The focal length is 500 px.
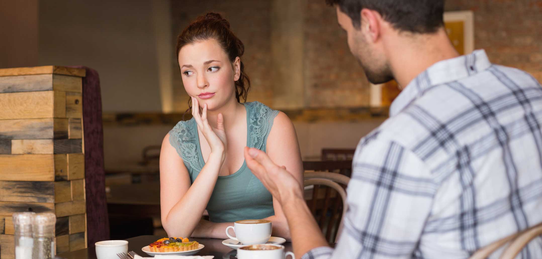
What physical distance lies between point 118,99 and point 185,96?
1.21m

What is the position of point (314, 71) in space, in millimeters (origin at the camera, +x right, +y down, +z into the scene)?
(525, -694, 5992)

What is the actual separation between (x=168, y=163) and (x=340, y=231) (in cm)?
61

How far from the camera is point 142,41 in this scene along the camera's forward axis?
6.37 meters

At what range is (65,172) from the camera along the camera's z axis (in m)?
2.02

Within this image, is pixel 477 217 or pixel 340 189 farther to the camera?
pixel 340 189

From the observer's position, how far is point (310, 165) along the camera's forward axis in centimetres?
216

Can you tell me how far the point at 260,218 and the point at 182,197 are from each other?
0.98ft

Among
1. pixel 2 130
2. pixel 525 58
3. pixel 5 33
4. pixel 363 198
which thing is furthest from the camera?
pixel 525 58

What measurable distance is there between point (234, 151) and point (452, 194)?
1019 mm

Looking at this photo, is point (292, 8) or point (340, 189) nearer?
point (340, 189)

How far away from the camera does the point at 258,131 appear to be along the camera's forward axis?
5.59 ft

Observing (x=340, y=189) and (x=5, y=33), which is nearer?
(x=340, y=189)

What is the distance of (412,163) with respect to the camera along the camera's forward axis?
0.74 metres

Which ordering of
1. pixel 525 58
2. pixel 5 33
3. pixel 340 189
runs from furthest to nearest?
pixel 525 58 > pixel 5 33 > pixel 340 189

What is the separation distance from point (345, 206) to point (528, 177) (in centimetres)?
76

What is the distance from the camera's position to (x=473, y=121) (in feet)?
2.53

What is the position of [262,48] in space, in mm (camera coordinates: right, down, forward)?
(-118, -1106, 6750)

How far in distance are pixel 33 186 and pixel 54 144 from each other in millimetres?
197

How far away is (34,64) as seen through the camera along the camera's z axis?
2.98 m

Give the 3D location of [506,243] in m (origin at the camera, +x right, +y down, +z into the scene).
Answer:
(0.38, 0.18, 0.80)

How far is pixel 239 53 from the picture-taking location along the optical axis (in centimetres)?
181

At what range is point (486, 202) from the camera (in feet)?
2.52
